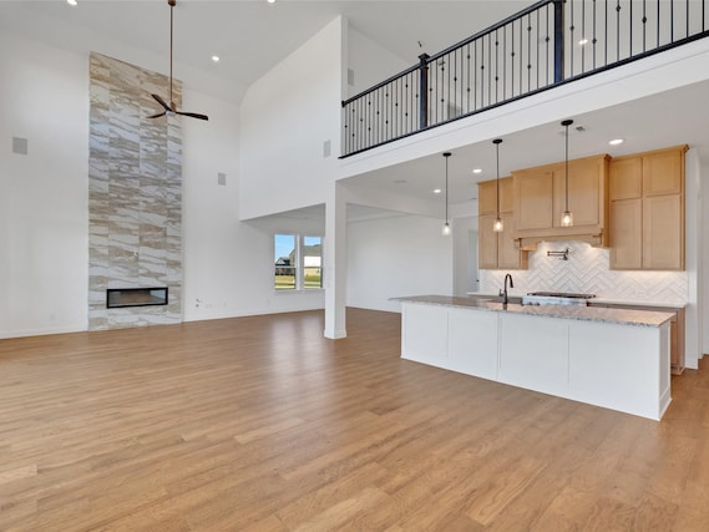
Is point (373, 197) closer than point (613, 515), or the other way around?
point (613, 515)

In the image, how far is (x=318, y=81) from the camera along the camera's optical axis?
22.9 feet

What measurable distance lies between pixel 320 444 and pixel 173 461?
39.9 inches

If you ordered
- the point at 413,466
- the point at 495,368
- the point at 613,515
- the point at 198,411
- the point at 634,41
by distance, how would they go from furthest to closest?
1. the point at 634,41
2. the point at 495,368
3. the point at 198,411
4. the point at 413,466
5. the point at 613,515

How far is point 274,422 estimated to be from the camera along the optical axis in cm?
310

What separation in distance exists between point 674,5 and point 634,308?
4.46 metres

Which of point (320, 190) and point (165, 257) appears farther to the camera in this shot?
point (165, 257)

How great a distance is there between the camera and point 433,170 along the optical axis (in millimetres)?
5912

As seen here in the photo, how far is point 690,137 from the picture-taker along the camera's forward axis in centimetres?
456

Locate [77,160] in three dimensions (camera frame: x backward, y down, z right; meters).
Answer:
(-7.14, -2.10, -5.51)

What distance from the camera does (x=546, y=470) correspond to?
2477mm

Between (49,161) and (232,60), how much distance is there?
4.14 meters

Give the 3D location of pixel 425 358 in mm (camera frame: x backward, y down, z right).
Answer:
(-5077, 1248, 951)

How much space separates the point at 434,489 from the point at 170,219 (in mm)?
8059

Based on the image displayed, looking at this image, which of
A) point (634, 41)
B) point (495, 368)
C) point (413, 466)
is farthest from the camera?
point (634, 41)

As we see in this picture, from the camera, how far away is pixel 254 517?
1.93m

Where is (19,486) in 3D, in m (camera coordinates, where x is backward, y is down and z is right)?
(-2.13, 1.32, -2.00)

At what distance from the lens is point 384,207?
7466 millimetres

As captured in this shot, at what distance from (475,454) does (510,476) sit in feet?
0.98

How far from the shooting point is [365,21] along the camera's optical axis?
681 centimetres

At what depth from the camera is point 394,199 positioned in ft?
25.0

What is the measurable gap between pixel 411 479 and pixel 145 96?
9.03 meters
